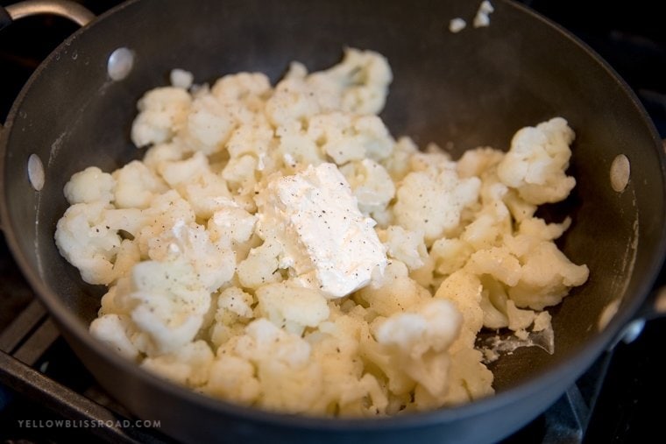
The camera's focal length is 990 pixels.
[INFO] the cauliflower floret seen at (x=276, y=367) width across: 0.040 metres
[INFO] the block of cream cheese seen at (x=321, y=231) width across: 0.043 metres
[INFO] the cauliflower floret seen at (x=276, y=367) depth (from camera): 0.380 metres
[INFO] depth reading for the block of cream cheese seen at (x=321, y=231): 0.436 metres
[INFO] est. distance the cauliflower floret seen at (x=276, y=367) to the block of cream cheese seen at (x=321, y=231): 0.078 metres
